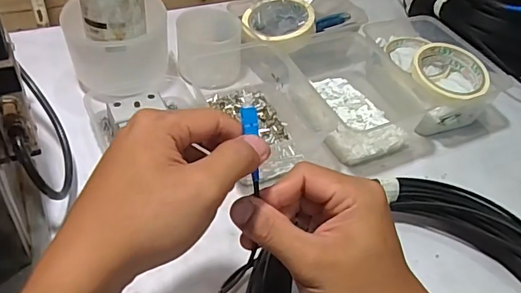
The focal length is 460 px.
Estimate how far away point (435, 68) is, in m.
0.569
